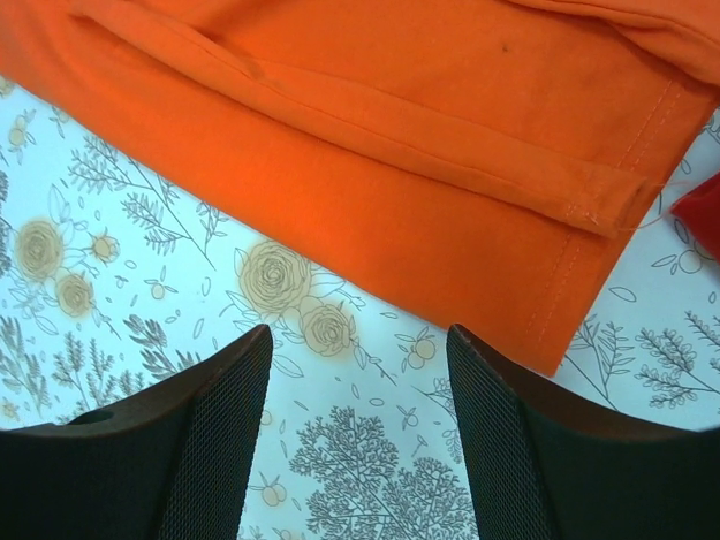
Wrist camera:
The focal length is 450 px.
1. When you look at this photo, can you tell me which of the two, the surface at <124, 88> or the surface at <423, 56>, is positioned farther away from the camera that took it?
The surface at <124, 88> is farther.
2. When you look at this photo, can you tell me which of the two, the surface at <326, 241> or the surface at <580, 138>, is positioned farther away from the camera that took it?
The surface at <326, 241> is farther.
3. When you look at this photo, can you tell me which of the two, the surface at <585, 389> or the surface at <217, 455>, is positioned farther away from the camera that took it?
The surface at <585, 389> is farther.
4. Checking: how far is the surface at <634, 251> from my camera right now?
Around 7.7 inches.
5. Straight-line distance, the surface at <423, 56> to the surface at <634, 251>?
Close to 5.2 inches.
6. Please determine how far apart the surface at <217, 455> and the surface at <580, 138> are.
I get 7.5 inches.
